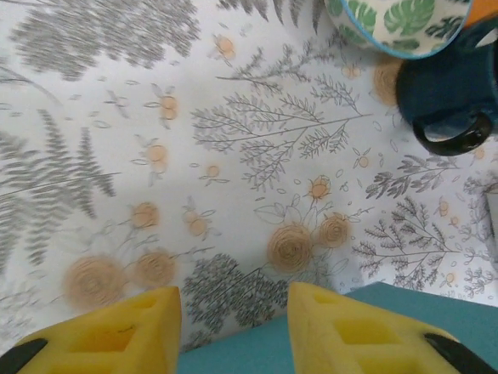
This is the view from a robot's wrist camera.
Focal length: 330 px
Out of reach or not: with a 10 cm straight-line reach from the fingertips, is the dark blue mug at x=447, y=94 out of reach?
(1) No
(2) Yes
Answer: (2)
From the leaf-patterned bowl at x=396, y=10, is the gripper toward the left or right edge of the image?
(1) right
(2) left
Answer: (2)
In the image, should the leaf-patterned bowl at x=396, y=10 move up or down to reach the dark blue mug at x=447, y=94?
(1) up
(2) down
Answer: (2)
